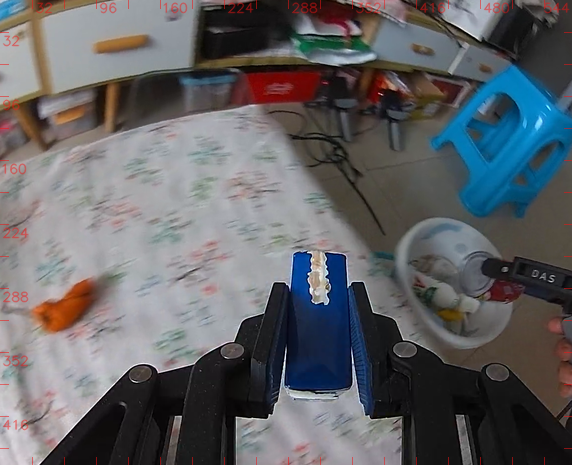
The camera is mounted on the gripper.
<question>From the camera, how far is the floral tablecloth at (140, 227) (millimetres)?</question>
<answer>Approximately 300 mm</answer>
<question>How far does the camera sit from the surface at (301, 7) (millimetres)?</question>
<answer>Approximately 764 mm</answer>
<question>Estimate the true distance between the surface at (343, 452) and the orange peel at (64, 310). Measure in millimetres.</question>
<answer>Approximately 279 mm</answer>
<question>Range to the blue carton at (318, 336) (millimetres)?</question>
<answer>Approximately 100 mm</answer>
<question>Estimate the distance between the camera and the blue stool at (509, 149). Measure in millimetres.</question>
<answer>Approximately 780 mm</answer>
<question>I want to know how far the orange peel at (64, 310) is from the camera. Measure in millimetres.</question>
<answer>Approximately 221 mm</answer>
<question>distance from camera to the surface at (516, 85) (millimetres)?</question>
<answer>Approximately 720 mm</answer>
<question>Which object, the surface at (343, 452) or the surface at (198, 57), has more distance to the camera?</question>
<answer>The surface at (198, 57)</answer>
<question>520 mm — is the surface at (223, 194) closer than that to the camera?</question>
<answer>Yes</answer>
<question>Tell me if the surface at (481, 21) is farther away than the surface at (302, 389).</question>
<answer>Yes</answer>
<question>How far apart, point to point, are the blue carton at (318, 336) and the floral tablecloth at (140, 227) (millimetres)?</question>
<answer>Approximately 262 mm</answer>
